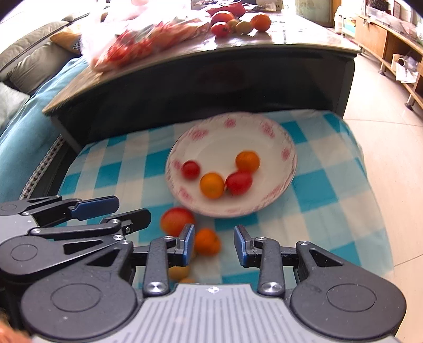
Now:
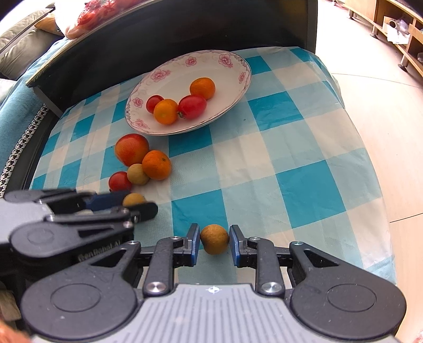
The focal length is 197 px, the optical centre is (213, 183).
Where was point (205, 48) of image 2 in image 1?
[242, 107]
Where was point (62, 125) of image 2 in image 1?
[82, 164]
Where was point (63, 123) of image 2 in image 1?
[82, 162]
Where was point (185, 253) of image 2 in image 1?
on the gripper
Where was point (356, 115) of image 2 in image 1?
[366, 163]
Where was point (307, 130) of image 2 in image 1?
[340, 212]
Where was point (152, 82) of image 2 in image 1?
[190, 141]
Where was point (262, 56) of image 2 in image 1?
[297, 122]
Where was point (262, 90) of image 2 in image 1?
[301, 166]
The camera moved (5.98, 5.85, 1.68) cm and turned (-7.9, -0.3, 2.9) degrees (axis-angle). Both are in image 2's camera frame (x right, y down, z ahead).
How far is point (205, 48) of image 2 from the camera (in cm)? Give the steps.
Match in image 1: (242, 107)
Lens distortion: too large to triangulate
Depth by eye ≈ 29.2 cm
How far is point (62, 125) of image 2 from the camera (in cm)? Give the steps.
Match in image 1: (82, 164)
Lens distortion: too large to triangulate
Depth by eye ≈ 35.0 cm
